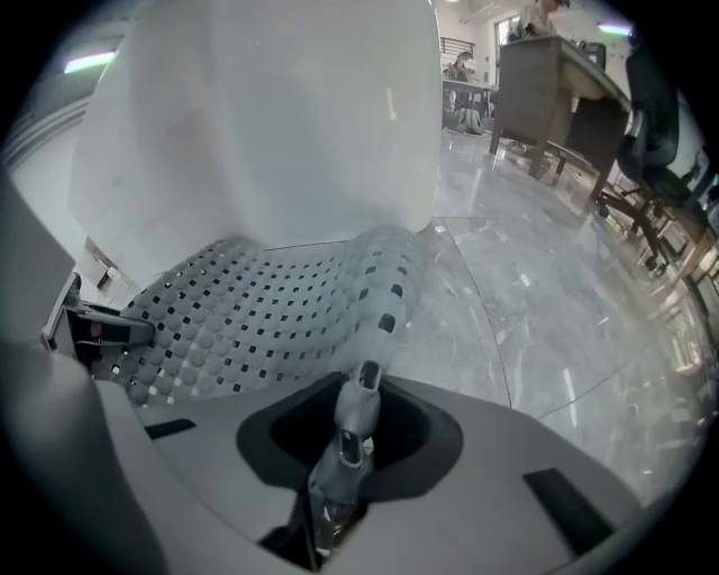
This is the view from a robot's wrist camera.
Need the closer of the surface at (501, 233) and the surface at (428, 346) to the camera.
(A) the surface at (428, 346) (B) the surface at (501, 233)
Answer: A
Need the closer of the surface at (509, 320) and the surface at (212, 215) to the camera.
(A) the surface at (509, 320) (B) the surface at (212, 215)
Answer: A
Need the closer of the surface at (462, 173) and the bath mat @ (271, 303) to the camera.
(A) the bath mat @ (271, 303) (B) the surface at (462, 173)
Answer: A
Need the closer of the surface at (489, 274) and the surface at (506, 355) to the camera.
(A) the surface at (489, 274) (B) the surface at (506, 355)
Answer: B
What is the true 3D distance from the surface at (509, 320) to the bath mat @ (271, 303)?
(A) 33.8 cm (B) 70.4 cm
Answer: A
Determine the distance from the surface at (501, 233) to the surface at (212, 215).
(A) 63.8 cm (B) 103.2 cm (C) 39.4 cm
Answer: A
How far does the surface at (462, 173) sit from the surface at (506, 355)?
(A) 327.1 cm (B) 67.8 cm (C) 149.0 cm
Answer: B
